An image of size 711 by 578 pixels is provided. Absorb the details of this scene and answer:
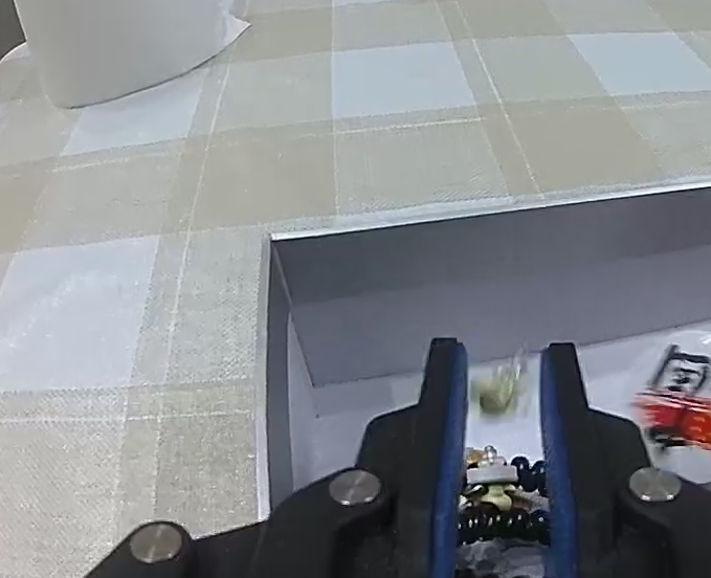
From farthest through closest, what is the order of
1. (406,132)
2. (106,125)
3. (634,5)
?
(634,5) → (106,125) → (406,132)

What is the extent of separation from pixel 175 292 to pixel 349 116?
0.418ft

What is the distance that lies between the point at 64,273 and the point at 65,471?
0.302 feet

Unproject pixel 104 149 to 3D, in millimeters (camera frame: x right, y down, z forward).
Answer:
(-133, -67, 311)

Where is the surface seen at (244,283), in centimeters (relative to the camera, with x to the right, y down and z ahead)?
(-4.1, -0.2, 23.7)

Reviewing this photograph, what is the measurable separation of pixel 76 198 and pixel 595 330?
0.234 m

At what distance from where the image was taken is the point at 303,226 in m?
0.255

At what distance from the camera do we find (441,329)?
184 millimetres

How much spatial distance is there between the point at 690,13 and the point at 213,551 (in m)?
0.440

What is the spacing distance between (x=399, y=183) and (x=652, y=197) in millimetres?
130

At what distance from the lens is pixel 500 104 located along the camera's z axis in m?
0.303

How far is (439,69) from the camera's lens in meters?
0.331

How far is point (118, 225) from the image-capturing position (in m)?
0.268

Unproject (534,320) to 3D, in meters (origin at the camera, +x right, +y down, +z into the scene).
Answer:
(0.052, 0.010, 0.184)

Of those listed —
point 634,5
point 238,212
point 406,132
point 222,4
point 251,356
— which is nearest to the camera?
point 251,356

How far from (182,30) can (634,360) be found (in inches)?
11.95

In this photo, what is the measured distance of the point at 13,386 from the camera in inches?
8.36

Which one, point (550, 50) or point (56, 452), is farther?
point (550, 50)

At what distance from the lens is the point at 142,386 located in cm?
20.9

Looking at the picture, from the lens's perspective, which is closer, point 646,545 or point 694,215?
point 646,545

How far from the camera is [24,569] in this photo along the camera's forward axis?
0.164m

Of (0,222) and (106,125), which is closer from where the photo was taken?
(0,222)

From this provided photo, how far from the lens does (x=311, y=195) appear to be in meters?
0.268
